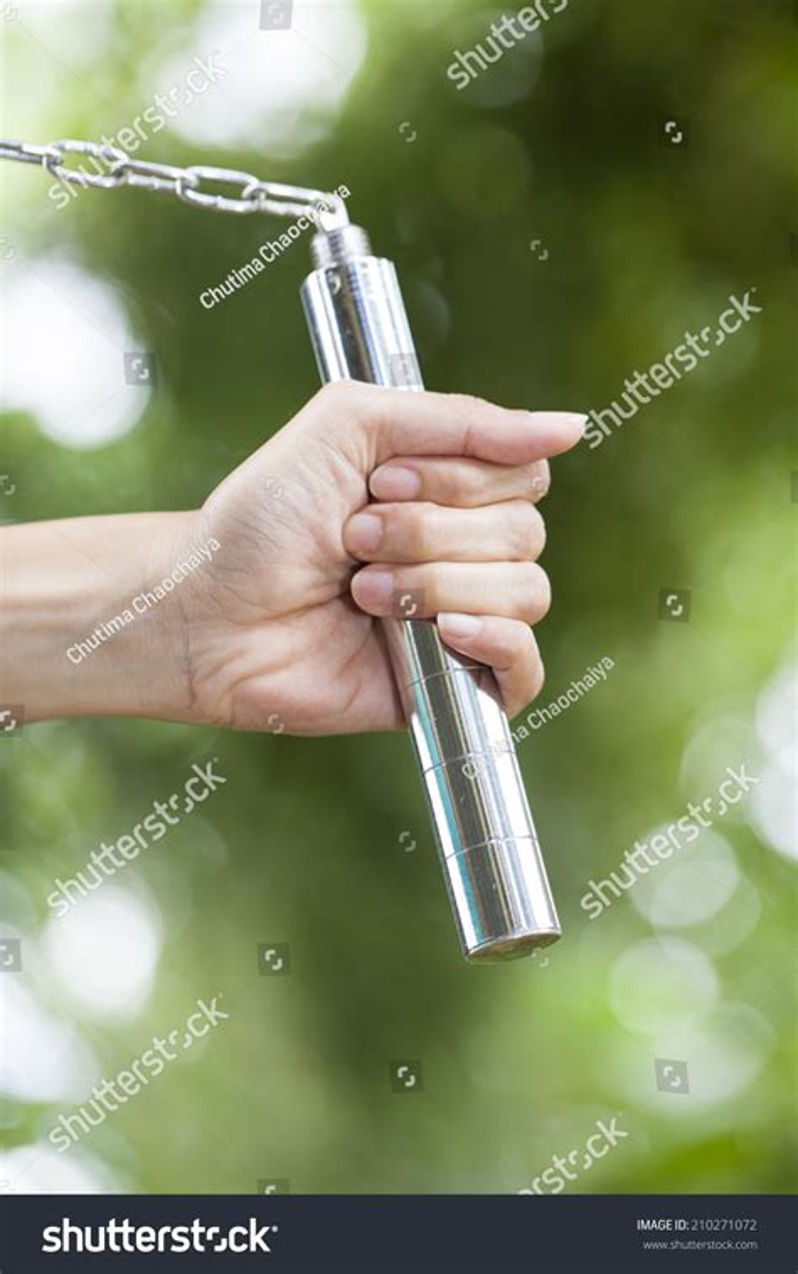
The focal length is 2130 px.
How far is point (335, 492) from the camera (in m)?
0.72
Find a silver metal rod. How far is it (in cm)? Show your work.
Location: (428, 665)
Opposite edges: (337, 231), (514, 953)
Apparent size = √((514 - 337)² + (953 - 231)²) = 743 px
Physical size ≈ 22.0 cm
Distance from the camera = focal length · physical size / apparent size = 2130 · 22.0 / 743 = 63.1 cm
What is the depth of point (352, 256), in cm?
64.5
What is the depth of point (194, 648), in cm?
78.0
